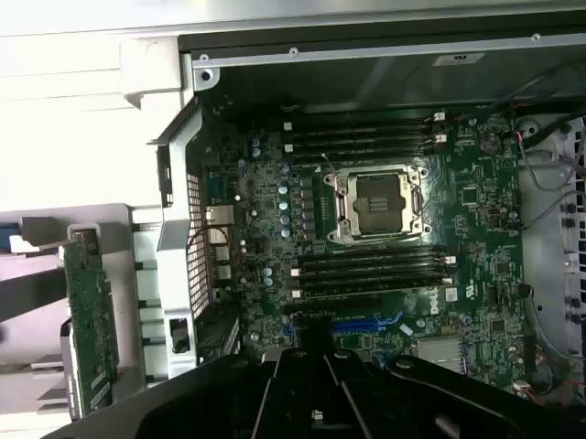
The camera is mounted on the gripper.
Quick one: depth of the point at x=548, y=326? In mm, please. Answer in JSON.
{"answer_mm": 373}
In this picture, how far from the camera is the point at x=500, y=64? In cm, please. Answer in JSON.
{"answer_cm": 25.5}
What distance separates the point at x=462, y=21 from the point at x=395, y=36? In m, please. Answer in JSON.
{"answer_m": 0.038}
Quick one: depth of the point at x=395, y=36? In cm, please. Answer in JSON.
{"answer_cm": 20.1}
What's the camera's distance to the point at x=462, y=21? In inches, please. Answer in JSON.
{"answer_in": 7.8}
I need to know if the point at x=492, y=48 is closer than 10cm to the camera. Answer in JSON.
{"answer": false}
